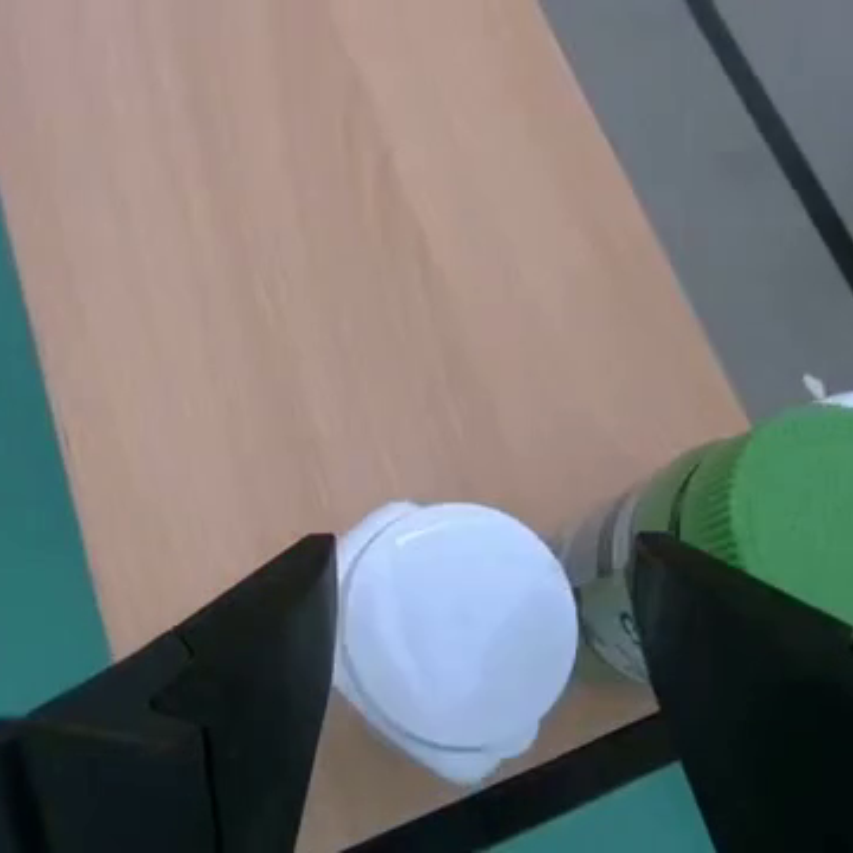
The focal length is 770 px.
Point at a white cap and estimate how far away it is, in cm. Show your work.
Location: (460, 624)
Edge pixels: (458, 505), (458, 749)
Apparent size = 749 - 505 = 244 px
Actual size ≈ 3.9 cm
Distance = focal length × actual size / apparent size = 770 × 3.9 / 244 = 12.3 cm
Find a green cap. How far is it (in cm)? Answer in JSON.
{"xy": [818, 496], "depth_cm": 12.6}
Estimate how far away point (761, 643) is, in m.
0.073
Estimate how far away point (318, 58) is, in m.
0.259
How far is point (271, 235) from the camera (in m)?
0.235
